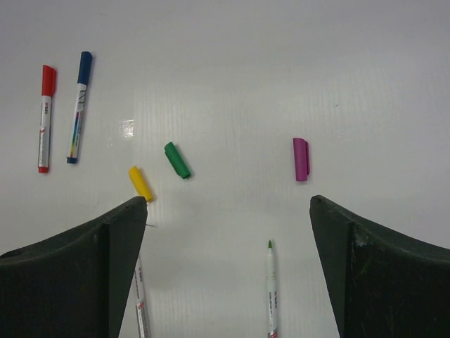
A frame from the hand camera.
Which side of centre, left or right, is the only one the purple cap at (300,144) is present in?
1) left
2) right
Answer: 2) right
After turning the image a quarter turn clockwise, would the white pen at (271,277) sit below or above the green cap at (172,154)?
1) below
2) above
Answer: 1) below
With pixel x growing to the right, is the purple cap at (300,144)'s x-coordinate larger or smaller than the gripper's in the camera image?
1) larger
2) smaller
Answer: 1) larger
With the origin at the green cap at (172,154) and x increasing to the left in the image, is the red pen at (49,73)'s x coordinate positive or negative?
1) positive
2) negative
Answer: 1) positive
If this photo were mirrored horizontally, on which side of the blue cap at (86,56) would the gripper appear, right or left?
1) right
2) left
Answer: 2) left
